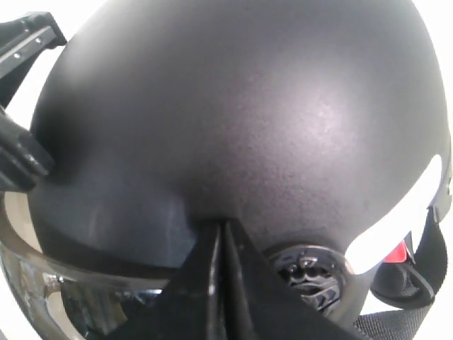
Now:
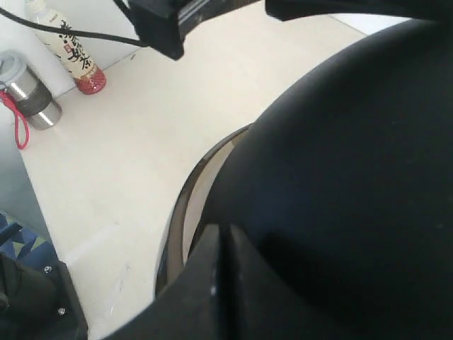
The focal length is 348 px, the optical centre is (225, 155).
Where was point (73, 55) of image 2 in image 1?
out of view
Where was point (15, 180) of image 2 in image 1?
out of view
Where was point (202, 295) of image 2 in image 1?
on the gripper
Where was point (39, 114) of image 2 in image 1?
out of view
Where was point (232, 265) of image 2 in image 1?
on the gripper
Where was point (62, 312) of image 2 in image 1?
out of view
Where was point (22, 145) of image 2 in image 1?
out of view
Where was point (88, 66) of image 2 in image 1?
out of view
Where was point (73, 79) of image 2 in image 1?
out of view
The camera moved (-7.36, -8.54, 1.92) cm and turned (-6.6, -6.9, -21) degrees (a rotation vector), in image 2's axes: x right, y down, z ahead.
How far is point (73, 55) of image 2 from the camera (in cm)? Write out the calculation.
Same point in image 1: out of view, so can't triangulate
Depth ≈ 80.9 cm
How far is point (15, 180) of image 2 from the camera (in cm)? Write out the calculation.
Same point in image 1: out of view, so can't triangulate
Depth ≈ 94.4 cm
